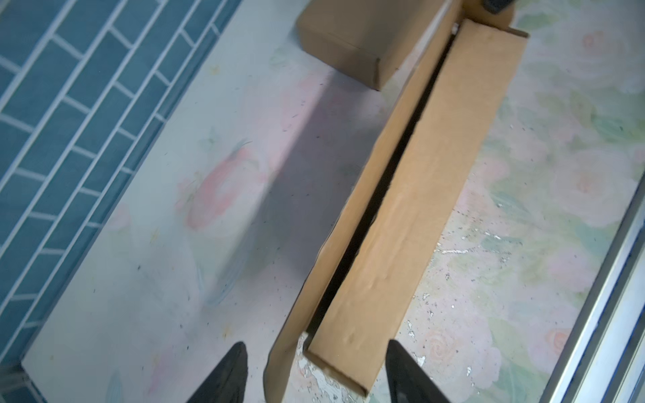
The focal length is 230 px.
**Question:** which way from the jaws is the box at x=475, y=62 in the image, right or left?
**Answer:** Right.

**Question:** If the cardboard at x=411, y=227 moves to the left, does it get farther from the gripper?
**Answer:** No.

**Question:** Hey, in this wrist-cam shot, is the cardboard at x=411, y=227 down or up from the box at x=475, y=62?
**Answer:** Down.

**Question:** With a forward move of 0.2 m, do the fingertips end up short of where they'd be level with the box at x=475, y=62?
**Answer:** No.

